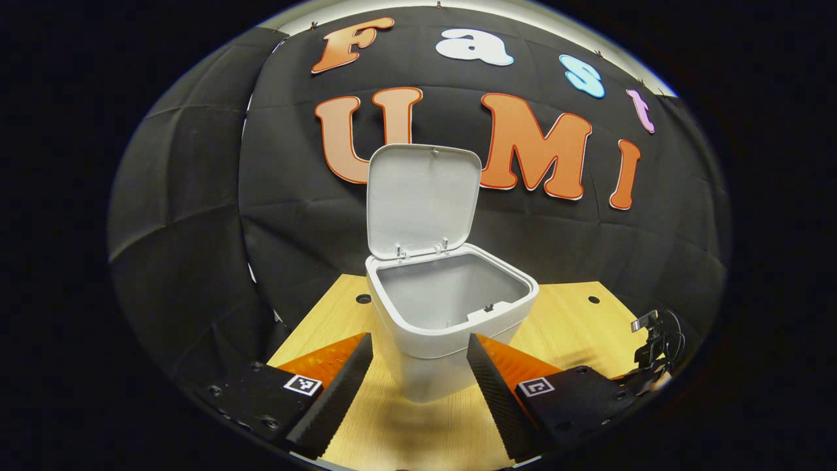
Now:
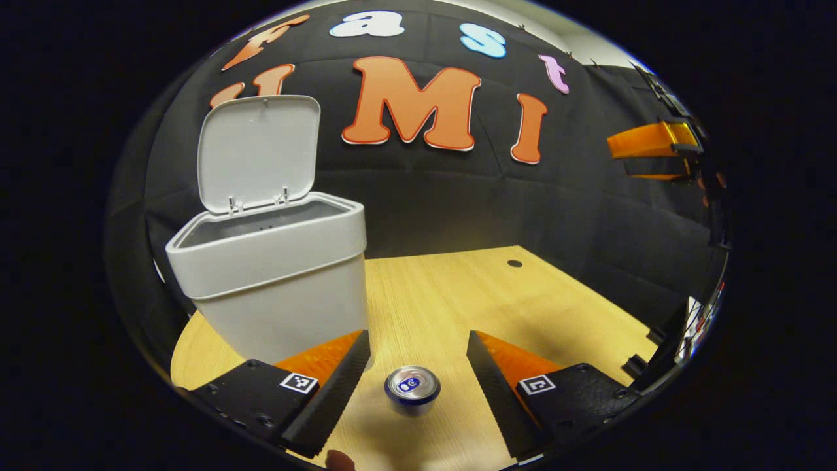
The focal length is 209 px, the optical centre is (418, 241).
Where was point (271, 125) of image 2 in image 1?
[437, 178]
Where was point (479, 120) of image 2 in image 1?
[588, 168]
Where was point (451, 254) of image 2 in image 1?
[546, 287]
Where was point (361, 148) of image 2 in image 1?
[490, 192]
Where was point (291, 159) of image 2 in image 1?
[453, 212]
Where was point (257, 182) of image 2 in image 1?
[421, 231]
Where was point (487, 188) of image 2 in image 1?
[586, 232]
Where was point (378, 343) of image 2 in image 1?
hidden
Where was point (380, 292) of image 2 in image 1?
hidden
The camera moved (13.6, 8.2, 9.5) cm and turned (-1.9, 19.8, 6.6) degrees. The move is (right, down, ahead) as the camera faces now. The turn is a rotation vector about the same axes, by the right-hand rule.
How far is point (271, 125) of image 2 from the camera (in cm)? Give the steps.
Match in image 1: (437, 178)
Lens distortion: too large to triangulate
Estimated depth ≈ 21.6 cm
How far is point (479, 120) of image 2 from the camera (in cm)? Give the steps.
Match in image 1: (588, 168)
Lens distortion: too large to triangulate
Estimated depth ≈ 50.2 cm
